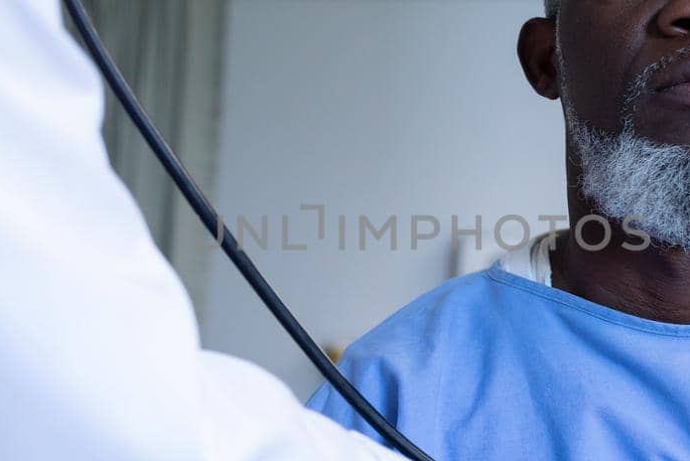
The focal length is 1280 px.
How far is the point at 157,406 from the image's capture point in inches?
23.1

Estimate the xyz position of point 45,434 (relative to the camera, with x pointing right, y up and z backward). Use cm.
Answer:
(-13, -9, -58)

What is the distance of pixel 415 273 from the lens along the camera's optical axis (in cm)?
455

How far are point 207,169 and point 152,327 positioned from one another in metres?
3.53

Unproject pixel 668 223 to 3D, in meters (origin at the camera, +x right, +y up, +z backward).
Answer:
(0.28, 0.01, -1.11)

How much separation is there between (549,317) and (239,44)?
364 centimetres

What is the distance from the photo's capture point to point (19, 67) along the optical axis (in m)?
0.56

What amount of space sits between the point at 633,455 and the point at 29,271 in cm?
64

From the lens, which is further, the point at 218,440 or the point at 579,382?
the point at 579,382

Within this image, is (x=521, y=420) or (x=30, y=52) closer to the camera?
(x=30, y=52)

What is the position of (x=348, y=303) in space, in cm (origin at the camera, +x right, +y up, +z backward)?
(2, -25, -448)

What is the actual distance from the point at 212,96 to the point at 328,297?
830 millimetres

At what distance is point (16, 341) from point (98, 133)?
10 centimetres

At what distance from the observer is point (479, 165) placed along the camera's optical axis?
4.47 meters

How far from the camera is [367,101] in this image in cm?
455

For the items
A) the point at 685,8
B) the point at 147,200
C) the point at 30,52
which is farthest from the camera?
the point at 147,200

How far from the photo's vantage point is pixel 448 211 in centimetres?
446

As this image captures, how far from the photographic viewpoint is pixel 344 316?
176 inches

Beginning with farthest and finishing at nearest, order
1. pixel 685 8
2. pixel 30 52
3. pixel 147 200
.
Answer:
pixel 147 200, pixel 685 8, pixel 30 52

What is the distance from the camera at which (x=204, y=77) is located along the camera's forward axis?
4.14 meters

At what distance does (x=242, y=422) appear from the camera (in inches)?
25.0

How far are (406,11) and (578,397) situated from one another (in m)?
3.61

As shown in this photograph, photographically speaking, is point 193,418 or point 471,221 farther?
point 471,221
